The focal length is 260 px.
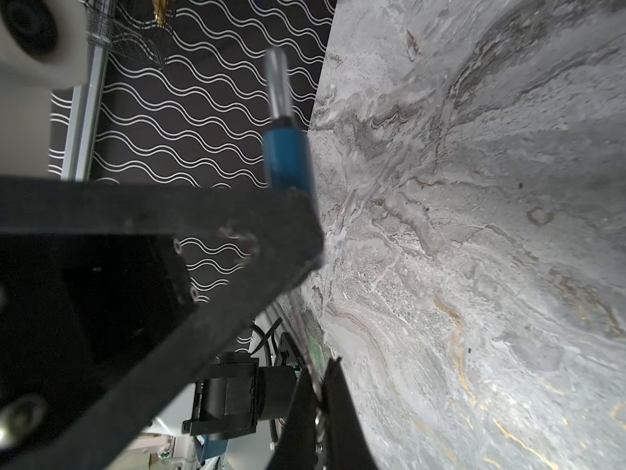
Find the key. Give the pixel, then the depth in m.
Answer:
(315, 379), 0.084 m

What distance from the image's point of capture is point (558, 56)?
0.17 metres

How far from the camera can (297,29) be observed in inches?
22.96

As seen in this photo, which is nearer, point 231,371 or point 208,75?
point 231,371

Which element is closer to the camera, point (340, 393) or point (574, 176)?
point (340, 393)

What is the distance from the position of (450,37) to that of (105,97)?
55.8 centimetres

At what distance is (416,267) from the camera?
0.24 meters

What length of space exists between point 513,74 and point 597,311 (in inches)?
6.30

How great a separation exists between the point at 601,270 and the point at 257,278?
0.18m

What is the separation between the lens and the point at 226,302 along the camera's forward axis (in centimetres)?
5.7

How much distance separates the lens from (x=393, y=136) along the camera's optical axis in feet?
1.00

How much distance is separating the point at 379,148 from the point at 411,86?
0.07m

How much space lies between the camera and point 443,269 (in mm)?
220

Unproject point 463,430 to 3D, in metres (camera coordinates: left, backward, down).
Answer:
(-0.107, -0.187, 0.130)

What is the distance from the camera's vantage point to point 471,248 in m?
0.20

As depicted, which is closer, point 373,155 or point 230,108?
point 373,155

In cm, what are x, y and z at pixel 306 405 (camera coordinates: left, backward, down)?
(0.2, -7.3, 4.3)

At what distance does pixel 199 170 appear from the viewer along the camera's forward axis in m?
0.56
